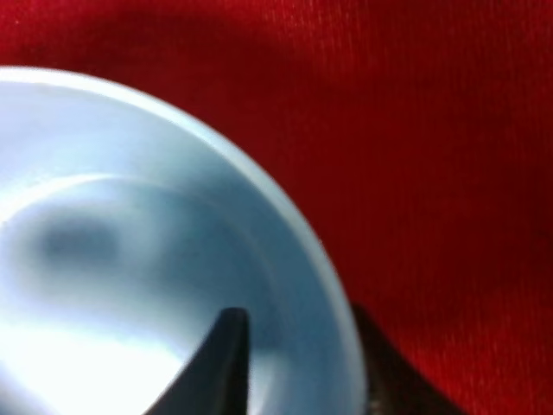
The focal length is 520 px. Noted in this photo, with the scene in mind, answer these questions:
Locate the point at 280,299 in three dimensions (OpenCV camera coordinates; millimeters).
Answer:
(0, 22, 131)

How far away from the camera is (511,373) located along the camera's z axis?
0.142 metres

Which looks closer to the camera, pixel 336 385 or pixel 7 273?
pixel 336 385

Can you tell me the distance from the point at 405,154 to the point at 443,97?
0.71 inches

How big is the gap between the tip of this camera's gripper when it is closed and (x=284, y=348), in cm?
0.4

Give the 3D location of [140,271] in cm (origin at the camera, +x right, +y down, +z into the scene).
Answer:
(-3.6, 1.6, 13.6)

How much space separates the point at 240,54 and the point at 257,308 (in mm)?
67

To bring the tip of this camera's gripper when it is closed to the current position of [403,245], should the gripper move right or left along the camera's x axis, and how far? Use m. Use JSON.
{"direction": "right", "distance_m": 0.030}

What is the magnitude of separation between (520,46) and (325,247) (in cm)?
7.4

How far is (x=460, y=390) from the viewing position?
0.142 metres

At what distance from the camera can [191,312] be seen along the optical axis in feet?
0.446

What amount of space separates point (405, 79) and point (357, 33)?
1.8 centimetres

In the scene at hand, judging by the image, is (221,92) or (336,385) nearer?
(336,385)

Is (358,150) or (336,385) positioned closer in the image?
(336,385)

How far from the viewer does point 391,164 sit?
0.141 metres

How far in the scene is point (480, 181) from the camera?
0.141 m

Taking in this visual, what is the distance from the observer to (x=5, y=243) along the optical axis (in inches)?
5.32

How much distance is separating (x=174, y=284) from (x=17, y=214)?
0.141 feet

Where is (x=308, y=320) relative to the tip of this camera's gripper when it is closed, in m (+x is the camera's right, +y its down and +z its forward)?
(0.003, -0.005, -0.006)

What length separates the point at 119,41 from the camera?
0.140 meters

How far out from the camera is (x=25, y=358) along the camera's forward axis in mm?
135

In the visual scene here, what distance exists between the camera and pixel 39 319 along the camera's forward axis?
13.4 centimetres

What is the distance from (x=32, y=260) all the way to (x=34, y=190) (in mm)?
18

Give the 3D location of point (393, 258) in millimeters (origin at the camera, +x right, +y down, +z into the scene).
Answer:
(30, 13, 141)
